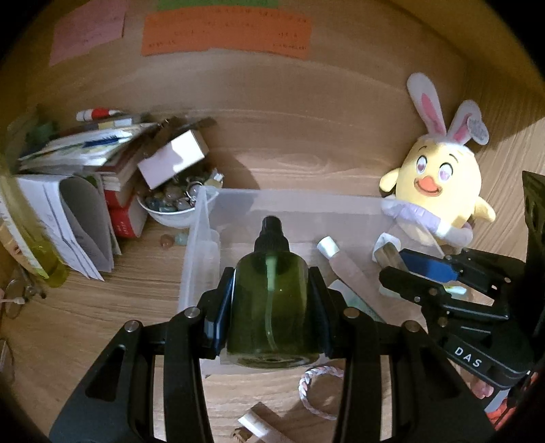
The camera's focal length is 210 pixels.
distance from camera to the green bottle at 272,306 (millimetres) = 83
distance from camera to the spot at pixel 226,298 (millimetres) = 89
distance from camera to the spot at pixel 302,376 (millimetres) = 146
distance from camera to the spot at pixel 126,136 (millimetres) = 143
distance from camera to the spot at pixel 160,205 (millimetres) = 204
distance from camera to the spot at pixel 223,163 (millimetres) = 289
